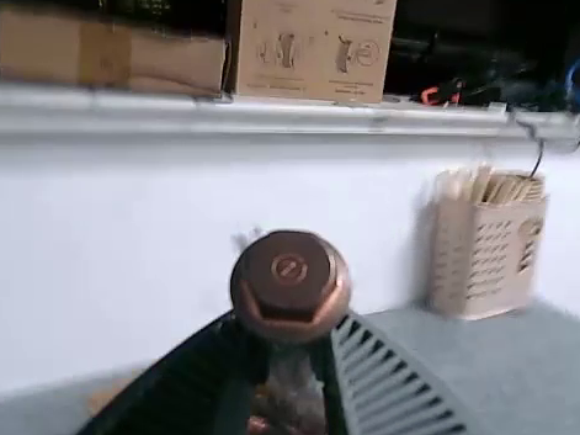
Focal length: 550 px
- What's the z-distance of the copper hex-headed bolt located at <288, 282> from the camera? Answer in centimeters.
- about 10.7 cm
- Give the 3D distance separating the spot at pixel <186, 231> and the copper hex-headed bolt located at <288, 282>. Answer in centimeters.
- about 47.1 cm
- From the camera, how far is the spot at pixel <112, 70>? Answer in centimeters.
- about 47.6 cm
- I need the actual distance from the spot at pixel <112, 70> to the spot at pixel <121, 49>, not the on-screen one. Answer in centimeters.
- about 1.9 cm
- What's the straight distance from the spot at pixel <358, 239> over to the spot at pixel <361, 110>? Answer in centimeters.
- about 16.6 cm
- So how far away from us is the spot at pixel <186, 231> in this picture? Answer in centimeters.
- about 56.7 cm
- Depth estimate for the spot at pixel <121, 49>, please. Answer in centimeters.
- about 47.3 cm
